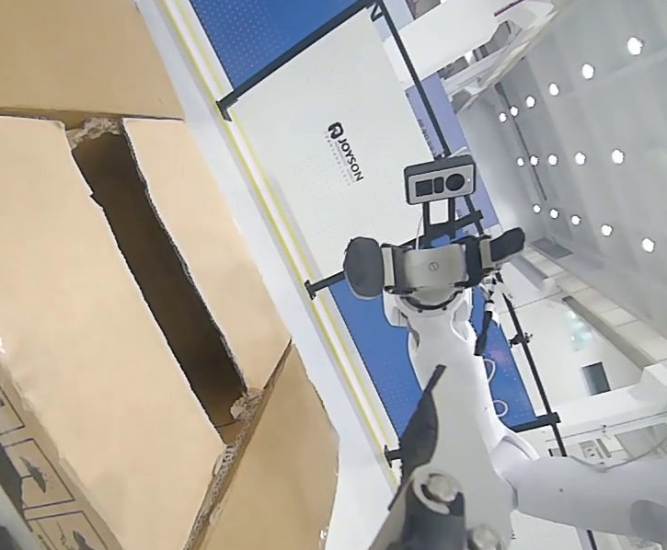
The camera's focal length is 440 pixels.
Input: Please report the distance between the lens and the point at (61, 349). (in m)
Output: Around 0.17 metres
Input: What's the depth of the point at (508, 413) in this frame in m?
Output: Around 3.37 metres
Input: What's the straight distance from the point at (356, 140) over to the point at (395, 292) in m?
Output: Around 2.69 metres
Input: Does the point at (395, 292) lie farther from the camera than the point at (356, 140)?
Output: No
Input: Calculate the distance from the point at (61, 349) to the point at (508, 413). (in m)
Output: Around 3.60 metres
